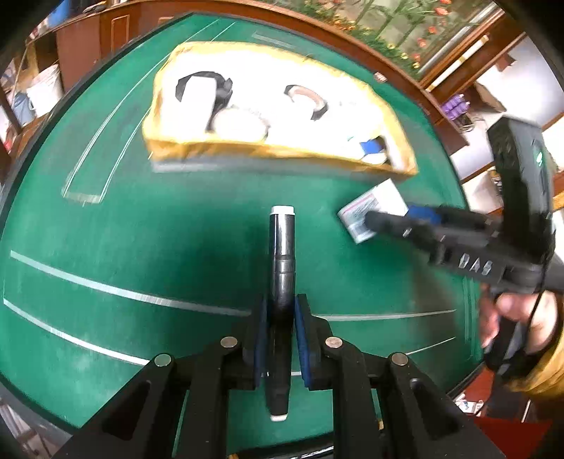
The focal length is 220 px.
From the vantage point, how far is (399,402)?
4.4 centimetres

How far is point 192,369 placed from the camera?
2.59 inches

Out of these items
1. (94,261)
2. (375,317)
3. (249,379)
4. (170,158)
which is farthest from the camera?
(375,317)

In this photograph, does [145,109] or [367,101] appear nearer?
[145,109]

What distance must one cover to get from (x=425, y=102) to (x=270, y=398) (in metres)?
1.676

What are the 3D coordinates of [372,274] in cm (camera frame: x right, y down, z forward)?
(9.3, 3.1, 19.9)

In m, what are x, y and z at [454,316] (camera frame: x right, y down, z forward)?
(0.282, 0.117, 0.247)

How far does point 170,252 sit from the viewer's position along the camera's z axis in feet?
0.457

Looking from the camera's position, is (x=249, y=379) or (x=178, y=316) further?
(x=178, y=316)

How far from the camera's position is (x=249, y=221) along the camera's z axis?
16.9 cm

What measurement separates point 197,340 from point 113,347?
0.208 ft

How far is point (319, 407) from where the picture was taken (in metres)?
0.139

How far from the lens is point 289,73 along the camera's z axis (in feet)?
0.794

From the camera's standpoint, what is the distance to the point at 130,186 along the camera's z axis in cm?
14.1

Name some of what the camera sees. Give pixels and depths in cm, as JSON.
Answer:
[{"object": "gold tray", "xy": [246, 150], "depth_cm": 16.2}, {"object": "black marker", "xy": [282, 247], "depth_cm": 11.1}]

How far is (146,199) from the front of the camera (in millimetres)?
143

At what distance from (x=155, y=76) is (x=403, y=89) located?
1492 mm

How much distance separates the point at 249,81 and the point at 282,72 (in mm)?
65
